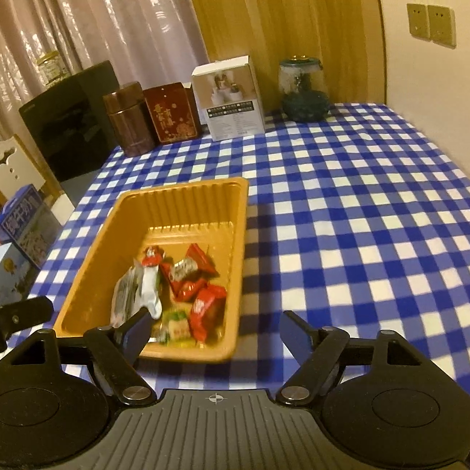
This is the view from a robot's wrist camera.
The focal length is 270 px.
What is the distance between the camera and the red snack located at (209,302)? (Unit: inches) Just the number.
11.5

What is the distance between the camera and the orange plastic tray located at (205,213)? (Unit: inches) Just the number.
16.8

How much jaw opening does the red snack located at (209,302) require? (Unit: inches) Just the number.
1.2

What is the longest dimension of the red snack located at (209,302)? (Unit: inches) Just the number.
2.5

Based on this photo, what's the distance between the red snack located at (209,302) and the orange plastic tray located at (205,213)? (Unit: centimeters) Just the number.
17.7

